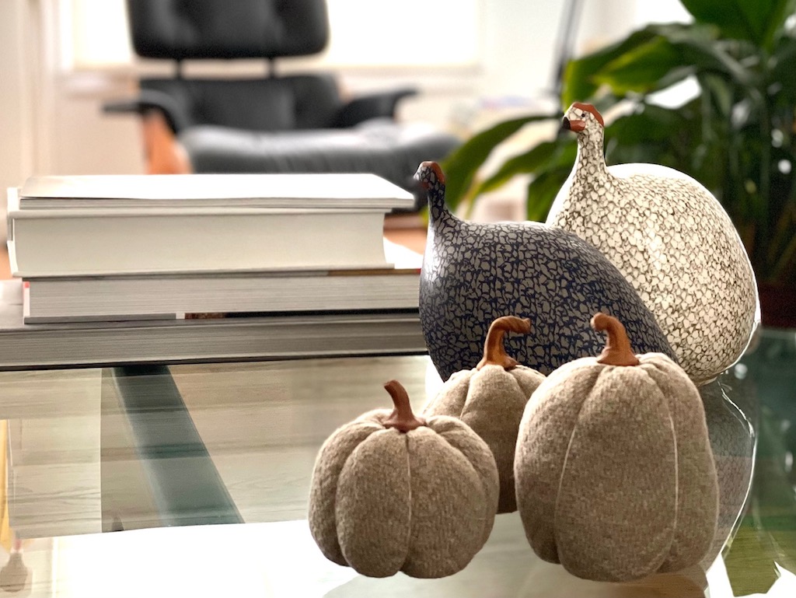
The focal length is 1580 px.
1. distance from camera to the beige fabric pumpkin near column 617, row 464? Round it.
83 centimetres
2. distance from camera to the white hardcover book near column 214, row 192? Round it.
127 centimetres
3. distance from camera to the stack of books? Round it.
125 centimetres
